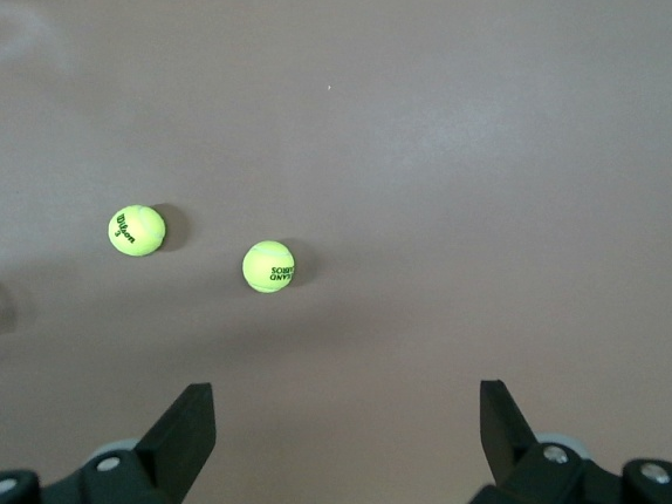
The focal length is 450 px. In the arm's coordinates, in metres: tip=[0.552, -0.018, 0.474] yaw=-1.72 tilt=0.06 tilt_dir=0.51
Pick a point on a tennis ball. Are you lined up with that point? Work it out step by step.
Tennis ball: pixel (269, 260)
Where the gripper would land: (378, 242)
Error right in the image ≈ -0.140 m
Error up in the image ≈ -0.016 m
Image right, in the arm's axes = (cos(yaw), sin(yaw)) = (cos(-1.72), sin(-1.72)) = (-0.149, -0.989)
Image up, in the arm's axes = (-sin(yaw), cos(yaw)) = (0.989, -0.149)
Move = error right × image right + error up × image up = -0.140 × (-0.149, -0.989) + (-0.016) × (0.989, -0.149) = (0.005, 0.141) m
Goal = tip + move = (0.552, -0.018) + (0.005, 0.141) = (0.557, 0.123) m
Distance to move = √(0.005² + 0.141²) = 0.141 m
Lined up (within 0.02 m)? 0.141 ≥ 0.02, so no
